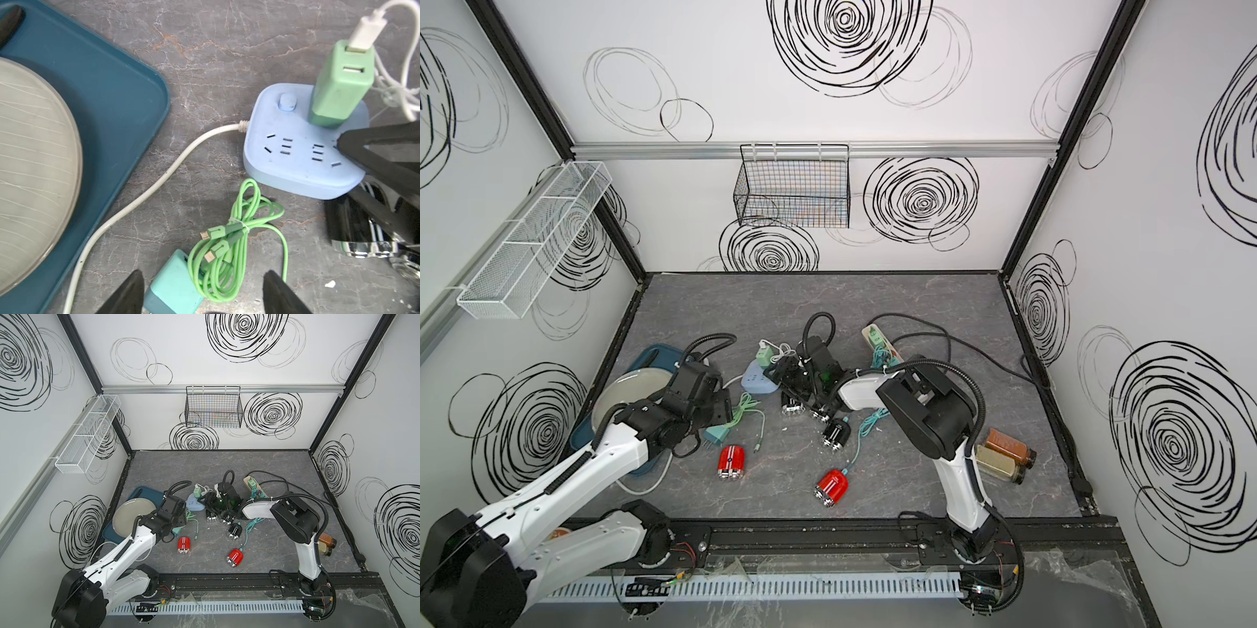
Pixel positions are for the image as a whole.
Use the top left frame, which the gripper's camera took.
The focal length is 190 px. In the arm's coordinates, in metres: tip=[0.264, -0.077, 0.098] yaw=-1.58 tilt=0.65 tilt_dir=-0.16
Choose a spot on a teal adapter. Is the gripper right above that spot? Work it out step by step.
Teal adapter: pixel (174, 287)
Where the gripper would land: (195, 247)
Offset right in the image ≈ -0.017 m
Offset up in the image ≈ -0.029 m
Image right, in the arm's axes = (cos(yaw), sin(yaw)) = (cos(-1.58), sin(-1.58)) = (-0.009, -1.000)
Image up, in the arm's axes = (-sin(yaw), cos(yaw)) = (1.000, -0.009)
Move = offset right × image right + offset up × image up = -0.017 × (-0.009, -1.000) + (-0.029) × (1.000, -0.009) = (-0.029, 0.017) m
Goal = tip + move = (0.264, -0.077) + (-0.029, 0.017) = (0.235, -0.060) m
Length of the move = √((-0.029)² + 0.017²) = 0.034 m
Lined up (within 0.02 m)? 0.034 ≥ 0.02, so no
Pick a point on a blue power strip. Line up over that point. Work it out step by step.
Blue power strip: pixel (301, 157)
Where the gripper would land: (195, 247)
Offset right in the image ≈ 0.079 m
Offset up in the image ≈ 0.067 m
Image right, in the arm's axes = (cos(yaw), sin(yaw)) = (cos(-1.58), sin(-1.58)) = (-0.009, -1.000)
Image up, in the arm's axes = (-sin(yaw), cos(yaw)) = (1.000, -0.009)
Move = offset right × image right + offset up × image up = 0.079 × (-0.009, -1.000) + 0.067 × (1.000, -0.009) = (0.066, -0.080) m
Goal = tip + move = (0.264, -0.077) + (0.066, -0.080) = (0.330, -0.157) m
Length of the move = √(0.066² + (-0.080)²) = 0.104 m
Already lined up (within 0.02 m)? 0.104 ≥ 0.02, so no
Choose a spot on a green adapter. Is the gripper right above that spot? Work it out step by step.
Green adapter: pixel (341, 87)
Where the gripper would land: (195, 247)
Offset right in the image ≈ 0.088 m
Offset up in the image ≈ 0.102 m
Image right, in the arm's axes = (cos(yaw), sin(yaw)) = (cos(-1.58), sin(-1.58)) = (-0.009, -1.000)
Image up, in the arm's axes = (-sin(yaw), cos(yaw)) = (1.000, -0.009)
Move = offset right × image right + offset up × image up = 0.088 × (-0.009, -1.000) + 0.102 × (1.000, -0.009) = (0.101, -0.089) m
Goal = tip + move = (0.264, -0.077) + (0.101, -0.089) = (0.365, -0.166) m
Length of the move = √(0.101² + (-0.089)²) = 0.135 m
Lined up (within 0.02 m)? 0.135 ≥ 0.02, so no
